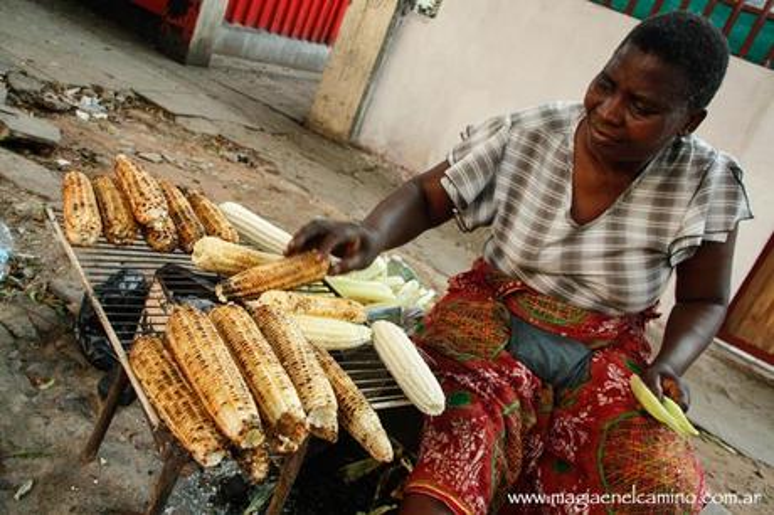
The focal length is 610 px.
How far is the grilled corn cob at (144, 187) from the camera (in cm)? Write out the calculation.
Edge pixels: (123, 153), (157, 230)
True size ~ 33.9 cm
Size in the image = sqrt((157 - 123)**2 + (230 - 153)**2) = 84 px
Distance from the camera = focal length * true size / size in the image = 610 * 33.9 / 84 = 246.2 cm
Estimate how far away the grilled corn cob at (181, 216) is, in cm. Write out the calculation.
Edge pixels: (167, 181), (190, 253)
True size ~ 30.9 cm
Size in the image = sqrt((190 - 167)**2 + (253 - 181)**2) = 76 px
Distance from the camera = focal length * true size / size in the image = 610 * 30.9 / 76 = 248.0 cm
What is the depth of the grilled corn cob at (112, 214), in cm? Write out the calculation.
Edge pixels: (107, 175), (122, 244)
True size ~ 27.6 cm
Size in the image = sqrt((122 - 107)**2 + (244 - 175)**2) = 71 px
Distance from the camera = focal length * true size / size in the image = 610 * 27.6 / 71 = 237.1 cm
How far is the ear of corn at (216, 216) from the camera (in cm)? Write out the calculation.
Edge pixels: (188, 189), (230, 242)
True size ~ 28.9 cm
Size in the image = sqrt((230 - 188)**2 + (242 - 189)**2) = 68 px
Distance from the camera = focal length * true size / size in the image = 610 * 28.9 / 68 = 259.2 cm
